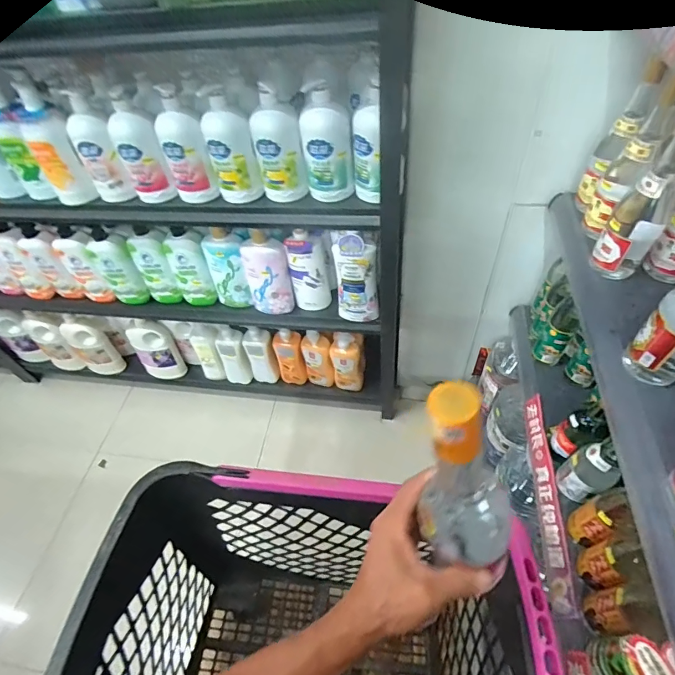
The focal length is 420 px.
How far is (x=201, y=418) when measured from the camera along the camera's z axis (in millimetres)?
1639

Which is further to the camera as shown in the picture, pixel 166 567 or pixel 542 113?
pixel 542 113

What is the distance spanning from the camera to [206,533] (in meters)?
0.78

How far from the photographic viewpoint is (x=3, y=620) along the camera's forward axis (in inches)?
74.68

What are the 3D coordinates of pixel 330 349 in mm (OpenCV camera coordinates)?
(-21, 37, 1281)

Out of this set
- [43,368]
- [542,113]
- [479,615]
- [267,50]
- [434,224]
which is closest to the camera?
[479,615]

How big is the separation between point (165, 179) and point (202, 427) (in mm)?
1057

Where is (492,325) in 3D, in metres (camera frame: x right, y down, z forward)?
(0.461, -0.037, 1.235)

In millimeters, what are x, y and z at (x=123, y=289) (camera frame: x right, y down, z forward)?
(-588, -133, 1143)

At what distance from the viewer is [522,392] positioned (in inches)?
40.37

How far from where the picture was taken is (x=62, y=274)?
1157mm

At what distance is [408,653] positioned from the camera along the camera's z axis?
863 millimetres

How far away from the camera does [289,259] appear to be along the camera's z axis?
102.3cm

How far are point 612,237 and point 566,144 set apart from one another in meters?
0.27

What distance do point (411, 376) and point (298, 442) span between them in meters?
0.47

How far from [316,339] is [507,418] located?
0.58 meters

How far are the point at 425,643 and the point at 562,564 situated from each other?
13.48 inches

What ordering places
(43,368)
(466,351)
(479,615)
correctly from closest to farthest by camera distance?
1. (479,615)
2. (466,351)
3. (43,368)

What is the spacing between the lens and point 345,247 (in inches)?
36.20

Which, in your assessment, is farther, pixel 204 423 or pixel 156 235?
pixel 204 423

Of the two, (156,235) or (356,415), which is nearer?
(156,235)

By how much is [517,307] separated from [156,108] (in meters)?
0.96

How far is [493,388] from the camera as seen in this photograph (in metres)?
1.19
